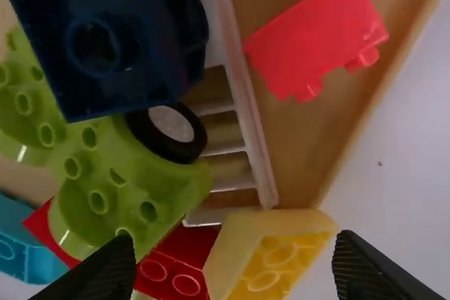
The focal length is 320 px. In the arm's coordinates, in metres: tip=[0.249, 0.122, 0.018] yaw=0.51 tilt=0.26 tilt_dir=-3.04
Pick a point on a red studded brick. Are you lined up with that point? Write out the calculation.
Red studded brick: pixel (186, 284)
Where the gripper would land: (243, 227)
Error right in the picture ≈ -0.029 m
Error up in the picture ≈ -0.047 m
Picture right, in the arm's axes = (cos(yaw), sin(yaw)) = (cos(0.51), sin(0.51)) = (0.873, 0.488)
Picture up, in the arm's axes = (-sin(yaw), cos(yaw)) = (-0.488, 0.873)
Move = error right · picture right + error up · picture up = -0.029 · (0.873, 0.488) + (-0.047) · (-0.488, 0.873) = (-0.002, -0.055) m
Goal = tip + move = (0.249, 0.122) + (-0.002, -0.055) = (0.247, 0.067) m
Length of the move = √((-0.002)² + (-0.055)²) = 0.055 m
Lined up (within 0.02 m)? 0.055 ≥ 0.02, so no
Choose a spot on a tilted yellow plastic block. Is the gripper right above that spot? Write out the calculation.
Tilted yellow plastic block: pixel (267, 263)
Where the gripper would land: (243, 227)
Error right in the picture ≈ 0.008 m
Error up in the picture ≈ -0.014 m
Picture right, in the arm's axes = (cos(yaw), sin(yaw)) = (cos(0.51), sin(0.51)) = (0.873, 0.488)
Picture up, in the arm's axes = (-sin(yaw), cos(yaw)) = (-0.488, 0.873)
Move = error right · picture right + error up · picture up = 0.008 · (0.873, 0.488) + (-0.014) · (-0.488, 0.873) = (0.014, -0.008) m
Goal = tip + move = (0.249, 0.122) + (0.014, -0.008) = (0.263, 0.114) m
Length of the move = √(0.014² + (-0.008)²) = 0.016 m
Lined up (within 0.02 m)? 0.016 < 0.02, so yes
